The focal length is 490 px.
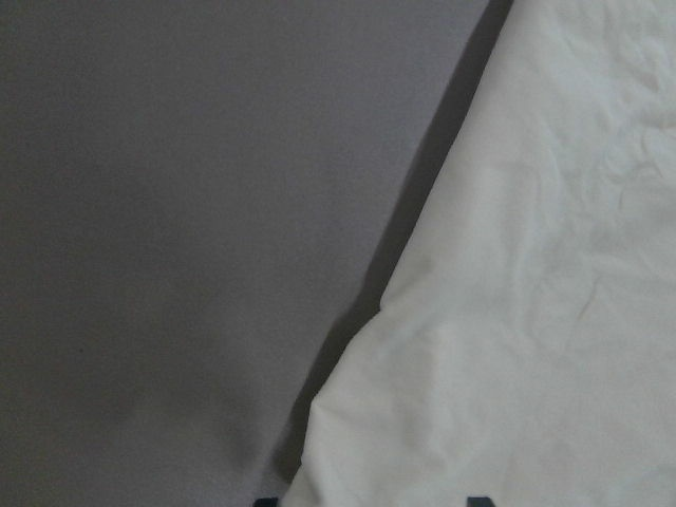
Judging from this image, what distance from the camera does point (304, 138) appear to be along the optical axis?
0.595 ft

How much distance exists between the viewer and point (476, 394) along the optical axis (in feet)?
0.623

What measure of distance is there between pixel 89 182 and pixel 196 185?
0.033 meters

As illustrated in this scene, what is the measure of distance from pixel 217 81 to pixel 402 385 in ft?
0.415

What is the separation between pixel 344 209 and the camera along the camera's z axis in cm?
18.5

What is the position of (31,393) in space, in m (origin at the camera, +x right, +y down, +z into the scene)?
(-0.093, 0.042, 0.148)

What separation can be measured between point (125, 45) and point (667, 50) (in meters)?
0.244

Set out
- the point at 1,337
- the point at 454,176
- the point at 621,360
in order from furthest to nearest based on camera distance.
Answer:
the point at 621,360 → the point at 454,176 → the point at 1,337

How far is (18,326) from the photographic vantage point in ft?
0.486

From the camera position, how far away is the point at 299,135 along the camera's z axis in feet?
0.593

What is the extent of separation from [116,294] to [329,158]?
8.7 cm

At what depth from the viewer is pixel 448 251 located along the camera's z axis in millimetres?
183

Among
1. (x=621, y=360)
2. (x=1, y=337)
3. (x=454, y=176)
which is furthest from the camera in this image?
(x=621, y=360)

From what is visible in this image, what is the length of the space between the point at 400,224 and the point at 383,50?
0.227 feet

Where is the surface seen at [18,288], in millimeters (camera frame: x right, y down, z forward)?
(-97, 10, 149)

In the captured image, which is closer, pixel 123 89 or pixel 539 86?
pixel 123 89

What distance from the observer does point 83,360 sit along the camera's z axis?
153mm

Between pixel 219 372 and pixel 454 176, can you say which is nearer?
pixel 219 372

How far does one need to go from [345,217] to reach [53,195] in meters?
0.097

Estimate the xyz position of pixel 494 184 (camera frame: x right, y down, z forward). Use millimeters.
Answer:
(61, -28, 191)

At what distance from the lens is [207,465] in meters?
0.164

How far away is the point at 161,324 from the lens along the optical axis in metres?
0.162

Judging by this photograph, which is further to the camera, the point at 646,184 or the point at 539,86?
the point at 646,184
